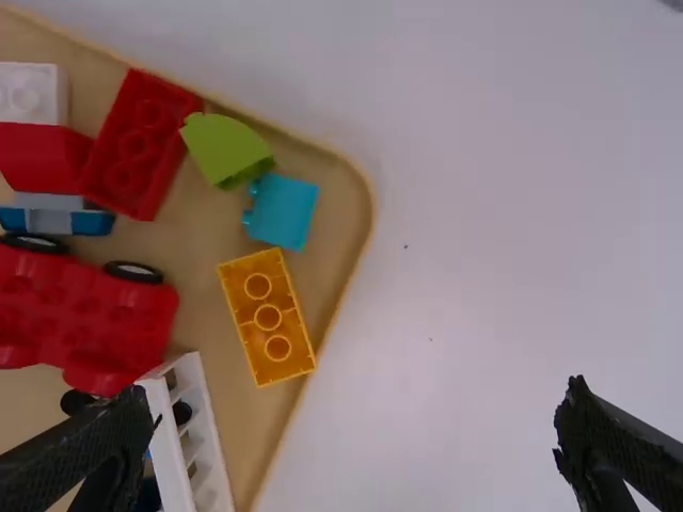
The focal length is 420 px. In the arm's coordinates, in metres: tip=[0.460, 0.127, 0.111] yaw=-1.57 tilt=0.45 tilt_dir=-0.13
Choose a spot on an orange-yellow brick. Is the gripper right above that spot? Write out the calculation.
Orange-yellow brick: pixel (285, 318)
Spot straight below the gripper: (337, 322)
Error right in the image: about -0.026 m
Error up in the image: about 0.005 m
Image right, in the arm's axes = (cos(yaw), sin(yaw)) = (cos(-1.57), sin(-1.57)) = (0.001, -1.000)
Image up, in the arm's axes = (-sin(yaw), cos(yaw)) = (1.000, 0.001)
Move = error right * image right + error up * image up = -0.026 * (0.001, -1.000) + 0.005 * (1.000, 0.001) = (0.005, 0.026) m
Target = tip + move = (0.460, 0.127) + (0.005, 0.026) = (0.465, 0.153) m
Distance to move = sqrt(0.005^2 + 0.026^2) = 0.026 m
Lined up (within 0.02 m)? 0.026 >= 0.02, so no
